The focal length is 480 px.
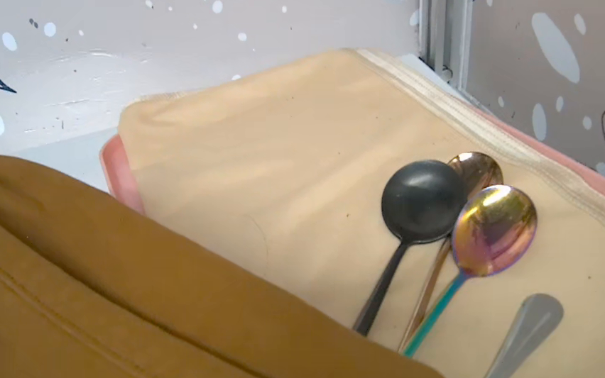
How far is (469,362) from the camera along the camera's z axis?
0.220m

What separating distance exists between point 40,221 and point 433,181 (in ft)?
0.684

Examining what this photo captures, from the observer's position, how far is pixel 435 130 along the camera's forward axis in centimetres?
36.6

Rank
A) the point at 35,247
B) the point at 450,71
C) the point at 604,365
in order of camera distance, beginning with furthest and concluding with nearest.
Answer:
the point at 450,71 → the point at 604,365 → the point at 35,247

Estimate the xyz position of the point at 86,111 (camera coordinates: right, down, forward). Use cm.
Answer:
(-22.3, -7.4, 48.8)

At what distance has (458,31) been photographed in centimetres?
50.1

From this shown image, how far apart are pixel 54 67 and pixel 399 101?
333 millimetres

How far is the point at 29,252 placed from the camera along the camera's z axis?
0.573 ft

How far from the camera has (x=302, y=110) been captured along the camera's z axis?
425 mm

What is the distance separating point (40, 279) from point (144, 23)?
360mm

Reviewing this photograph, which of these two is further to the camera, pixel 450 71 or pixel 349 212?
pixel 450 71

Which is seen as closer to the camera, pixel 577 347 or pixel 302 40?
pixel 577 347

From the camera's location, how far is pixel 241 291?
0.147m

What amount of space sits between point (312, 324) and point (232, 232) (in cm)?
18.3

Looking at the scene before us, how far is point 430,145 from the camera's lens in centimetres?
35.5

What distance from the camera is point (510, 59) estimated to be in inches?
17.50

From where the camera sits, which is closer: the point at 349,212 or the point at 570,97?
the point at 349,212

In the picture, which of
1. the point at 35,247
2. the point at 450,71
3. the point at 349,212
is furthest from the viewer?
the point at 450,71

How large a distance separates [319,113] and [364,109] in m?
0.039

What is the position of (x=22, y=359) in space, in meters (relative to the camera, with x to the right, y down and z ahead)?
(-0.086, 0.049, 0.142)

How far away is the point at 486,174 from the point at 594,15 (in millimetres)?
143

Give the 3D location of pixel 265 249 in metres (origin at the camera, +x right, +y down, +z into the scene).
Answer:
(-0.023, 0.035, 0.295)

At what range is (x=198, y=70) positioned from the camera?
0.500 meters
